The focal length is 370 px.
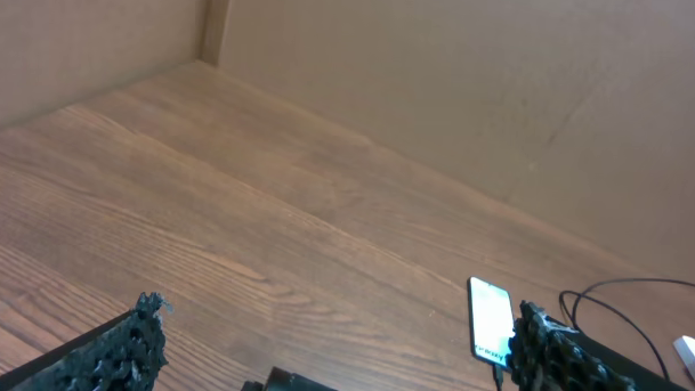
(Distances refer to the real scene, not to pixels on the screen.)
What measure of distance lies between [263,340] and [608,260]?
2.823 feet

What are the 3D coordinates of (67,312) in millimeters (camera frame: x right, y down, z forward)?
(-293, 123, 380)

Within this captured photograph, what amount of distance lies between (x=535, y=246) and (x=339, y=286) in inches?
20.23

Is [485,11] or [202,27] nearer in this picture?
[485,11]

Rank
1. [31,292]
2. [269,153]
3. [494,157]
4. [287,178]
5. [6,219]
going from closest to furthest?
1. [31,292]
2. [6,219]
3. [287,178]
4. [269,153]
5. [494,157]

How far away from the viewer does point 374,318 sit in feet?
1.697

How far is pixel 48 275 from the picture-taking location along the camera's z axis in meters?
0.403

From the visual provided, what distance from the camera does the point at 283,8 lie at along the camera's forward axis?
84.5 centimetres

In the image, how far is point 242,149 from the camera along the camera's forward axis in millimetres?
715

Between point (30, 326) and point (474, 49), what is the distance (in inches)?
33.45

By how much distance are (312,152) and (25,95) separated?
0.489 m

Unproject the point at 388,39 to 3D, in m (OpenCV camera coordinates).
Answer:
(0.091, -0.347, 0.823)

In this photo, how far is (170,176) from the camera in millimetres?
589

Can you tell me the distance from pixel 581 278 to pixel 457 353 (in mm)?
436

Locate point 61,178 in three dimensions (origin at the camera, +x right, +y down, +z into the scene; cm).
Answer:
(-40.3, -2.4, 51.1)

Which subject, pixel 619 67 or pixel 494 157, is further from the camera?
pixel 494 157

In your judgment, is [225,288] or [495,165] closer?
[225,288]

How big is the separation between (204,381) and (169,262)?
16.2 centimetres

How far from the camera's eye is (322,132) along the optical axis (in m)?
0.882

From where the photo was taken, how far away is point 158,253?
47.4 centimetres

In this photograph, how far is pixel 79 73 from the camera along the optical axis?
2.099 feet

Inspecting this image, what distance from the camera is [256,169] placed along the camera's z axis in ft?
2.250

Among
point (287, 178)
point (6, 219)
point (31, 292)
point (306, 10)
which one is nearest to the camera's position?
point (31, 292)
